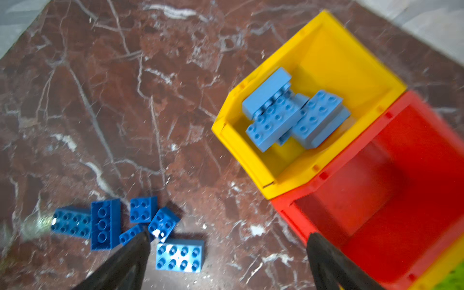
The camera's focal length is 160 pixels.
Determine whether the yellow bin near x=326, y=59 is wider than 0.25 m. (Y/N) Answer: N
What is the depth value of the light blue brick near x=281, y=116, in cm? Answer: 19.7 cm
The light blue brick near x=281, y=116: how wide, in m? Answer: 0.036 m
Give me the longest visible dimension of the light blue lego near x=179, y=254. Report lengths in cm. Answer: 6.5 cm
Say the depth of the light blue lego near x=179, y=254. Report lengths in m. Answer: 0.226 m
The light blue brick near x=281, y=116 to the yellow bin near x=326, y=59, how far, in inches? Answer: 3.9 in
